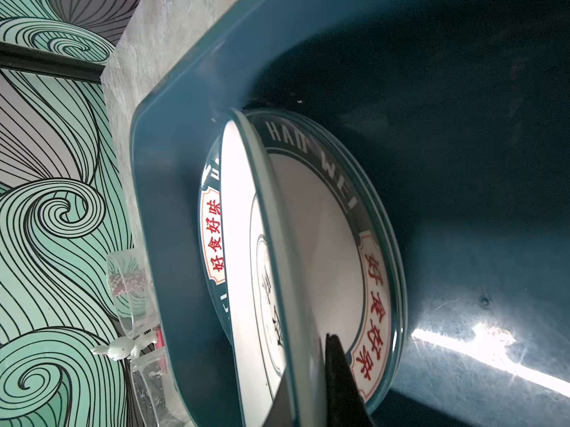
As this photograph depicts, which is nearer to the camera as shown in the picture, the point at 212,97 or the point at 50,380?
the point at 212,97

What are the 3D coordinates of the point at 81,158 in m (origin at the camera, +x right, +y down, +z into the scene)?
(-0.423, -0.109, 0.568)

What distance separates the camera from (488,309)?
0.101 metres

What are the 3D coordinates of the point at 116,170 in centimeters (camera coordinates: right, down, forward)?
(-38.0, -9.3, 60.7)

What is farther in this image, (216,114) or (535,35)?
(216,114)

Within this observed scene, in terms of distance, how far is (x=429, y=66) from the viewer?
10.0cm

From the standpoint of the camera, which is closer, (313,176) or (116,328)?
(313,176)

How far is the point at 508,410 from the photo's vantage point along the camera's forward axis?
0.102m

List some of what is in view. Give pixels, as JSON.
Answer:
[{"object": "flat plate", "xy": [333, 240]}]

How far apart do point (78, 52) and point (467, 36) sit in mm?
668

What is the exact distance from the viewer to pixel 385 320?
0.352ft

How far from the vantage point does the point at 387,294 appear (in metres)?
0.104

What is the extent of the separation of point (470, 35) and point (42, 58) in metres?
0.696

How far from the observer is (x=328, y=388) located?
71 millimetres

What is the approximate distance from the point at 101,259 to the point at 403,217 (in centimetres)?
66.4

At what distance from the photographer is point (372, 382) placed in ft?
0.390

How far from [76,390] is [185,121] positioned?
0.663 metres

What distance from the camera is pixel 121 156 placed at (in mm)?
527
